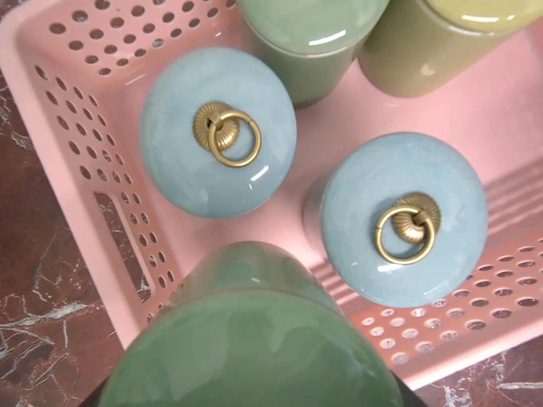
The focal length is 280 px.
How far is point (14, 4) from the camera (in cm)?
23.2
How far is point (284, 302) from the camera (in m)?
0.065
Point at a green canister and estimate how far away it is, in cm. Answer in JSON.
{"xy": [310, 15], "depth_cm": 13.2}
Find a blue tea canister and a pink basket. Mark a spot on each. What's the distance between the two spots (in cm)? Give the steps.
Blue tea canister: pixel (218, 131), depth ≈ 12.8 cm
Pink basket: pixel (85, 46), depth ≈ 17.8 cm
Difference across the image ≈ 11.2 cm
Depth difference = 17.8 - 12.8 = 5.0 cm
Straight-line distance = sqrt(difference across the image^2 + depth difference^2) = sqrt(11.2^2 + 5.0^2) = 12.3 cm
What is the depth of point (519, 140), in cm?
21.2
